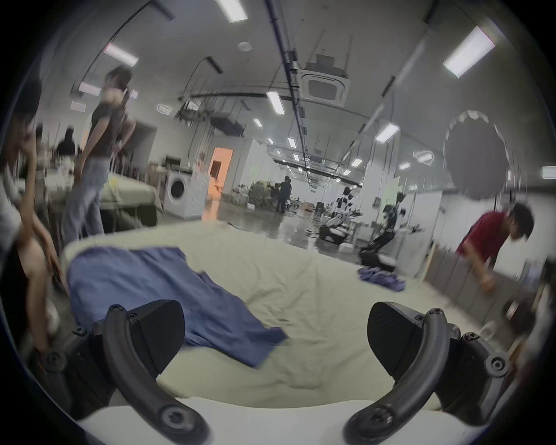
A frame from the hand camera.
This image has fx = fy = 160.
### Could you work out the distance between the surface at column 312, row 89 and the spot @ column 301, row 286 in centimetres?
approx. 388 cm

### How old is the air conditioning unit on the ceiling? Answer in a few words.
Can't tell from the photo.

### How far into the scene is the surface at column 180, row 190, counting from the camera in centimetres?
approx. 251 cm

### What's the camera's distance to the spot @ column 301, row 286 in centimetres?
approx. 63 cm

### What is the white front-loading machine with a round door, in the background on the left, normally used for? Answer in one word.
Laundry

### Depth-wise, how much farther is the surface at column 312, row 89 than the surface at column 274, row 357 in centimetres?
approx. 249 cm

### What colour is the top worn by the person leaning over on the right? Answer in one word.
Red

